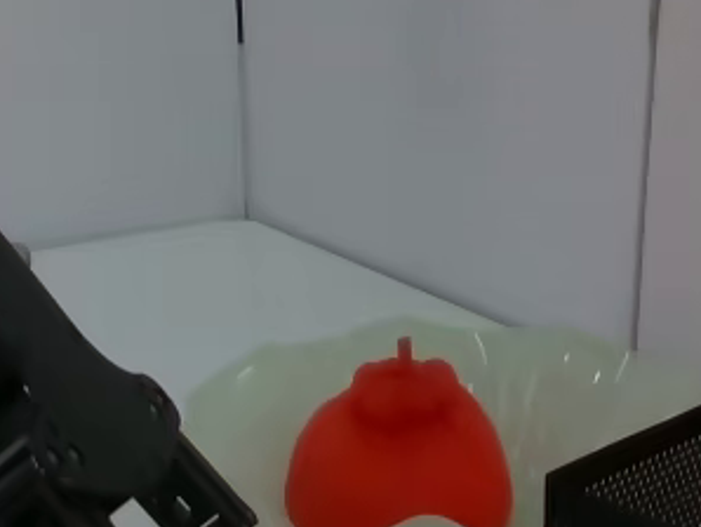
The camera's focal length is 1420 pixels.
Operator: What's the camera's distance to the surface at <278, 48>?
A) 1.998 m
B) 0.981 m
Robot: B)
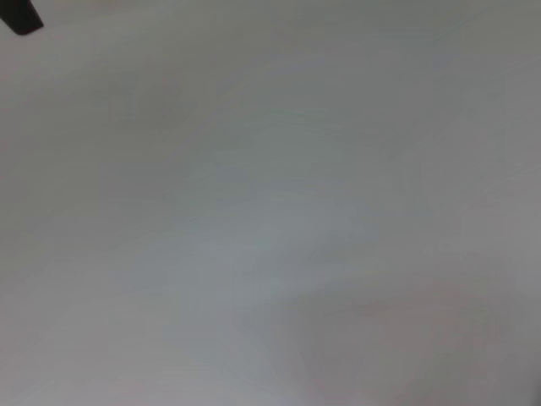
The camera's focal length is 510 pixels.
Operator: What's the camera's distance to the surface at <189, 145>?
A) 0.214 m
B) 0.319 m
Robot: A)
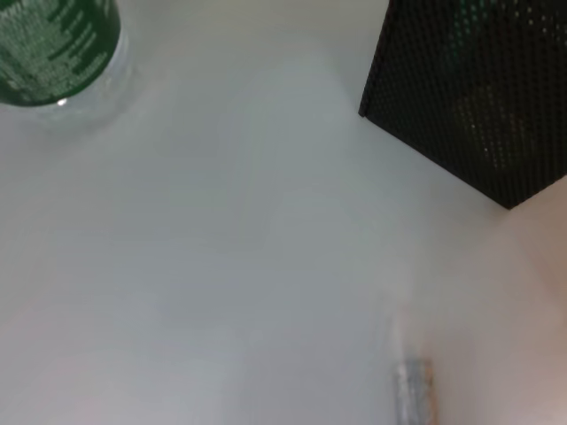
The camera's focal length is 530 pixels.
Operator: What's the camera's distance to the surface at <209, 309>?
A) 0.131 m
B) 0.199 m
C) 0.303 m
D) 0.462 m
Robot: B)
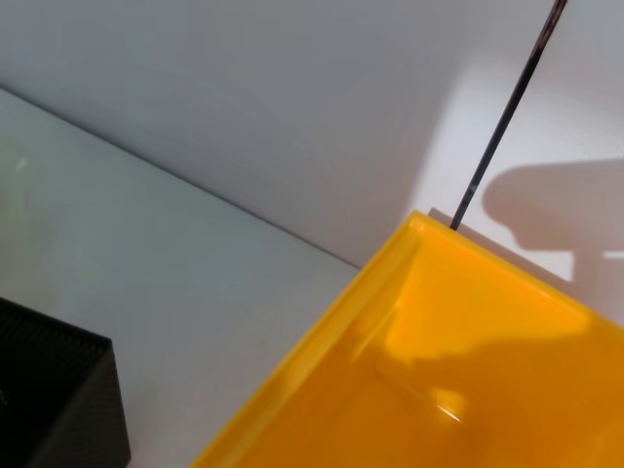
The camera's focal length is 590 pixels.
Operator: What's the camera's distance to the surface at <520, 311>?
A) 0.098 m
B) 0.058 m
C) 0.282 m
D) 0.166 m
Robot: C)
